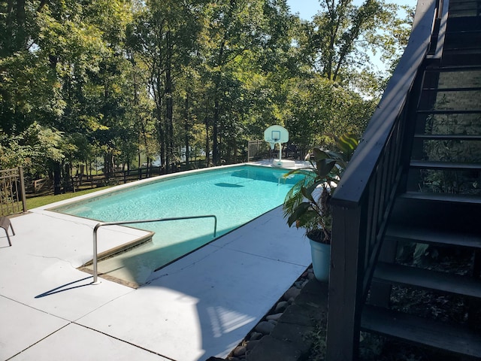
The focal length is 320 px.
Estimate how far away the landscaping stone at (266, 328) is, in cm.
286.9
